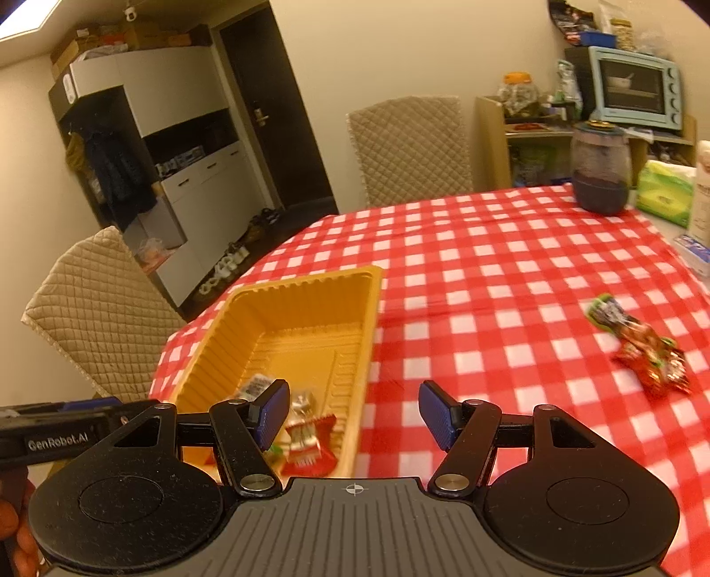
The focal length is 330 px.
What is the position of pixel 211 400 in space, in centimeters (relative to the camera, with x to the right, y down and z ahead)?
(-16.3, 10.8, 34.6)

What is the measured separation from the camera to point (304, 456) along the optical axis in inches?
10.09

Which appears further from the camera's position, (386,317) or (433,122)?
(433,122)

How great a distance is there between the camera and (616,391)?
23.9cm

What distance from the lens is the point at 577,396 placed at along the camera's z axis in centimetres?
25.4

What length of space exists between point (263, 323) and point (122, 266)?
718mm

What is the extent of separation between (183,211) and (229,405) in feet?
8.205

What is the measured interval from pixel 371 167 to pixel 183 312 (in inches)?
65.89

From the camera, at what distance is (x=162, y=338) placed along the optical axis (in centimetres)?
94.7

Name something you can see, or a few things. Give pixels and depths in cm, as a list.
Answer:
- tray (311,284): 41.5 cm

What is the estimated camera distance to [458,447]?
7.0 cm

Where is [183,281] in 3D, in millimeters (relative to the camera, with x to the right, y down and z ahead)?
(-1212, -181, 2139)

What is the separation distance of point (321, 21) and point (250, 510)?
1.595 m

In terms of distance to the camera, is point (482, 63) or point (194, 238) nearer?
point (482, 63)

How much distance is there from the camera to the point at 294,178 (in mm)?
3184

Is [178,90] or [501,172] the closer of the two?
[501,172]

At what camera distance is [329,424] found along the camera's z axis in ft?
0.983

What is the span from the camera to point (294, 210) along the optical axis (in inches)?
128.38
